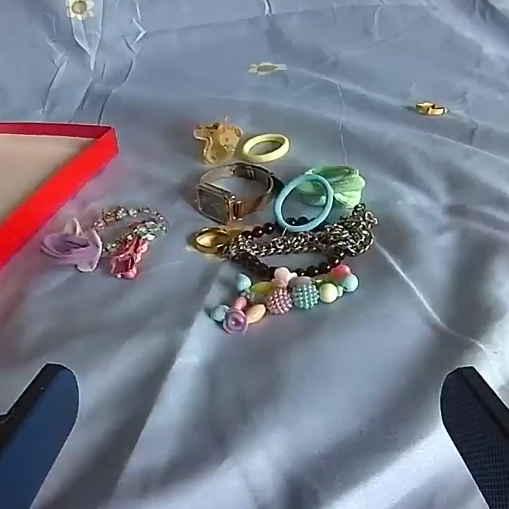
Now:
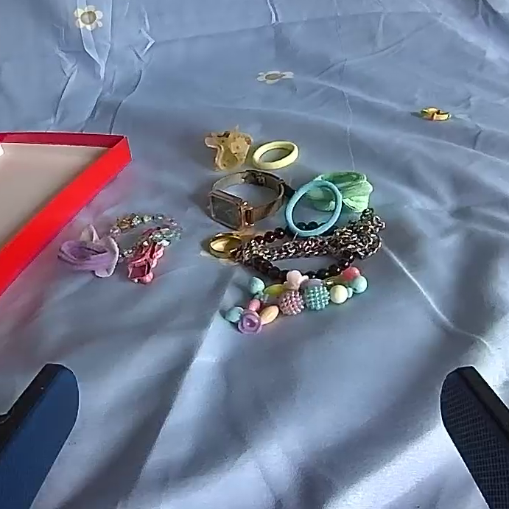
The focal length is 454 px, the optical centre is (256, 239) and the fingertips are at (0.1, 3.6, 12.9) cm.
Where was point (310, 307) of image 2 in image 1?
[298, 306]
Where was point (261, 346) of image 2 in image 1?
[246, 347]
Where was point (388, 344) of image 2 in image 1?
[380, 346]
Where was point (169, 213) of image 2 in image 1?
[155, 206]
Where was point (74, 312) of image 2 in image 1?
[57, 308]
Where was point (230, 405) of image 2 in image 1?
[213, 409]
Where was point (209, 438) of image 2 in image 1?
[191, 444]
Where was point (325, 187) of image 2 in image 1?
[316, 181]
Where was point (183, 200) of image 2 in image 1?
[171, 193]
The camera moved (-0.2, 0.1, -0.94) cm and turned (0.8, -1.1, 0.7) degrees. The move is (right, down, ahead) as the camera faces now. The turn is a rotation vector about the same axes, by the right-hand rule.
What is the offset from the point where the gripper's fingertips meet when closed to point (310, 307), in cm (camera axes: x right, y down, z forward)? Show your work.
In image 1: (298, 306)
Lens distortion: small
With the camera's turn undone = (298, 306) rotated by (-0.8, 1.1, -0.7) degrees = (308, 312)
Shift in y = 312 − 307 = 5 px, too small to triangulate
Estimated depth ≈ 23.4 cm
Right of the camera = (x − centre x) × depth ÷ focal length = (310 − 256) × 23.4 ÷ 454 = 2.8 cm
Down from the camera = (y − centre y) × depth ÷ focal length = (307 − 239) × 23.4 ÷ 454 = 3.5 cm
Offset = (right, down, depth) − fingertips = (2.8, 3.5, 23.4) − (0.1, 3.6, 12.9) = (2.7, -0.1, 10.5) cm
Between the fingers? no
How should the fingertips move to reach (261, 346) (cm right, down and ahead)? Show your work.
In image 1: (246, 347)
Lens distortion: small
With the camera's turn undone = (246, 347) rotated by (-0.8, 1.1, -0.7) degrees = (256, 354)
Shift in y = 354 − 346 = 8 px, too small to triangulate
Estimated depth ≈ 21.9 cm
Right of the camera = (x − centre x) × depth ÷ focal length = (261 − 256) × 21.9 ÷ 454 = 0.2 cm
Down from the camera = (y − centre y) × depth ÷ focal length = (346 − 239) × 21.9 ÷ 454 = 5.2 cm
Offset = (right, down, depth) − fingertips = (0.2, 5.2, 21.9) − (0.1, 3.6, 12.9) = (0.1, 1.6, 9.0) cm
Between the fingers? no
